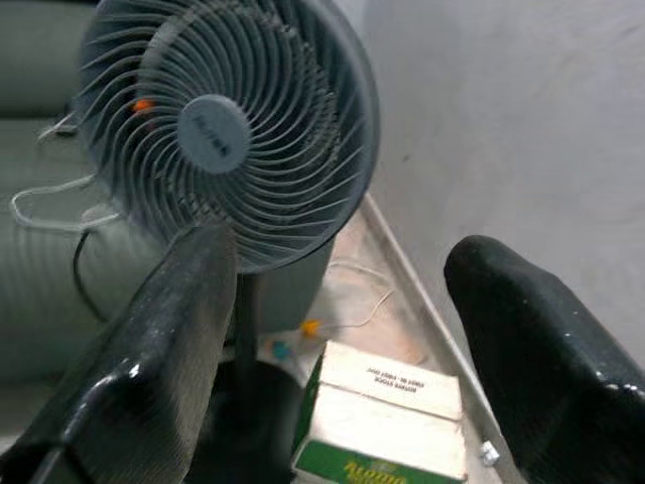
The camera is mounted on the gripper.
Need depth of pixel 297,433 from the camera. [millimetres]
784mm

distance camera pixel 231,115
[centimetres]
31cm

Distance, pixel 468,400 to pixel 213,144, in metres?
0.85m

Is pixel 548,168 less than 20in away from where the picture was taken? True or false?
False

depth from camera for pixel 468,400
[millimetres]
913mm

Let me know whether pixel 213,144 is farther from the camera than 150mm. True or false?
True

